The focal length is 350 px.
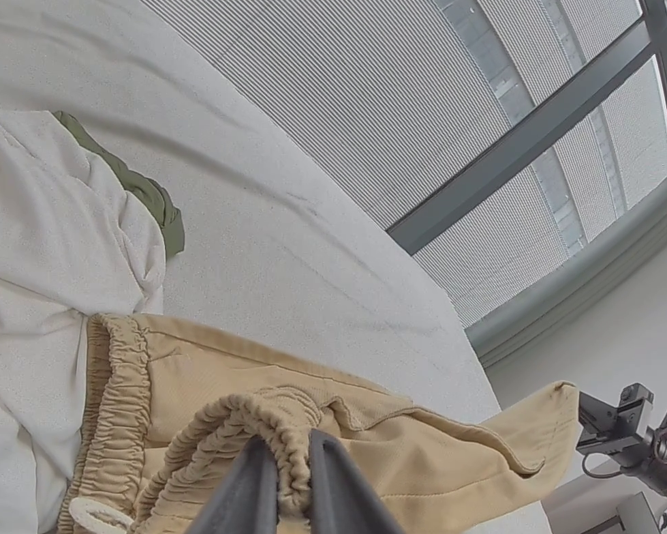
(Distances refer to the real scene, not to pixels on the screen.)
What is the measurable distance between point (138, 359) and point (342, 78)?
46.27 inches

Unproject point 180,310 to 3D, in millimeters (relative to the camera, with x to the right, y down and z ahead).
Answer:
(-128, 38, 278)

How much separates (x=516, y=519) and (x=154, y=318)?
83.3cm

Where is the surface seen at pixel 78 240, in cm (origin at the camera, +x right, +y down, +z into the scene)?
(-14.8, -1.4, 17.2)

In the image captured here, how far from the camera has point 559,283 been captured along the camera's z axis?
5.296 ft

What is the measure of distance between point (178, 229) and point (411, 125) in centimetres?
117.7

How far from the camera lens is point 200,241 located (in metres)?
0.355

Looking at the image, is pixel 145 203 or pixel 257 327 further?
pixel 257 327

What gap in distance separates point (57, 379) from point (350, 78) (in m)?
1.225

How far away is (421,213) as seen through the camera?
148.6 centimetres

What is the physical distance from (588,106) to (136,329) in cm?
167.5

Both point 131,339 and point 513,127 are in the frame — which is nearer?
point 131,339

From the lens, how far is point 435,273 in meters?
1.639

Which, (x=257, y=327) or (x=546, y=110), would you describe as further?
(x=546, y=110)

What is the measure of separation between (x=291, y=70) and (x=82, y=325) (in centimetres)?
112.5

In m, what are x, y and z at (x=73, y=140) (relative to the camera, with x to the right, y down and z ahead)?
(-0.213, -0.104, 0.233)

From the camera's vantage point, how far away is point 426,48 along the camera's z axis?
1.101 meters

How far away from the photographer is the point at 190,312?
0.941 feet

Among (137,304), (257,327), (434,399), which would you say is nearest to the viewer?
(137,304)

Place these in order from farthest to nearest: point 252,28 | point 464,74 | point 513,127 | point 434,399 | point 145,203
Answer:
point 513,127 → point 464,74 → point 252,28 → point 434,399 → point 145,203

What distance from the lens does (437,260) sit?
1.590 meters

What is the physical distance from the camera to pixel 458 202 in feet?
4.570

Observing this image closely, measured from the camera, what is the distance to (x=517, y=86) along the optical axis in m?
1.247
